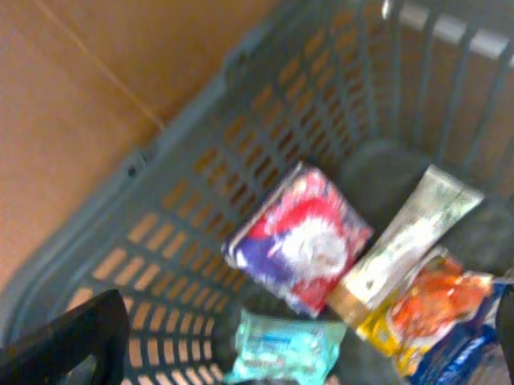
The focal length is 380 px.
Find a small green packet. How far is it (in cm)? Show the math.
Location: (286, 348)
Edges: (234, 346), (336, 359)
Size in pixels = sqrt((336 - 234)^2 + (359 - 346)^2) = 103 px
Physical size ≈ 11.1 cm
Depth = focal length * physical size / size in pixels = 380 * 11.1 / 103 = 41.0 cm
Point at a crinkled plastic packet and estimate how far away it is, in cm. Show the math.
Location: (297, 246)
Edges: (265, 285), (343, 197)
Size in pixels = sqrt((343 - 265)^2 + (285 - 197)^2) = 118 px
Physical size ≈ 11.9 cm
Depth = focal length * physical size / size in pixels = 380 * 11.9 / 118 = 38.3 cm
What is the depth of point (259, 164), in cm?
37.5
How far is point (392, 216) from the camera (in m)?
0.469
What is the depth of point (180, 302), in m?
0.378
